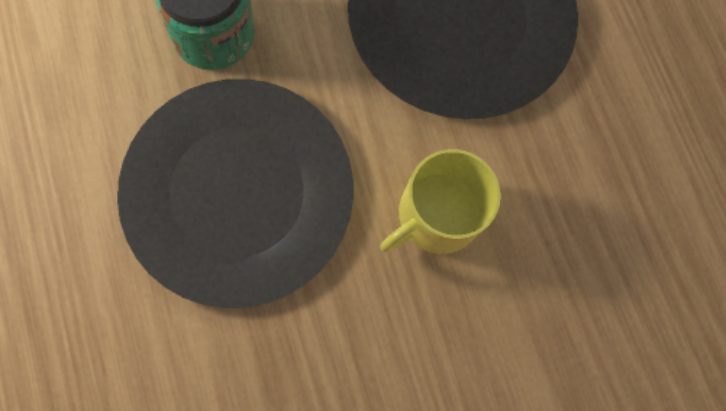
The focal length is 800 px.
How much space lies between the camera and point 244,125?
816mm

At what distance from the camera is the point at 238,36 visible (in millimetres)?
780

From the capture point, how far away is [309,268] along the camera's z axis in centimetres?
78.0

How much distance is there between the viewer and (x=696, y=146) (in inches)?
33.30

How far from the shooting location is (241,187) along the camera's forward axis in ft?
2.634

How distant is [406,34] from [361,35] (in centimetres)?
5.0

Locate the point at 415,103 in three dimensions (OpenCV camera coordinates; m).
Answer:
(0.053, -0.105, 0.821)

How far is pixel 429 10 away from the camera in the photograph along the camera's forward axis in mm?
858

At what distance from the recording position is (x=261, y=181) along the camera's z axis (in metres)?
0.806

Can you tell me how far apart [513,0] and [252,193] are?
1.151ft

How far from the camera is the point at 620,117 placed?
2.782 ft

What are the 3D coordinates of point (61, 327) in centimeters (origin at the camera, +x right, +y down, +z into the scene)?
(-29.0, 11.8, 76.6)

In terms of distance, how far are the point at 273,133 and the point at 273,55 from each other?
89mm

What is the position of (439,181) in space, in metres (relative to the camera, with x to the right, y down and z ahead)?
(0.077, -0.025, 0.817)

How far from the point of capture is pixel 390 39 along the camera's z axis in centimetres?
84.3
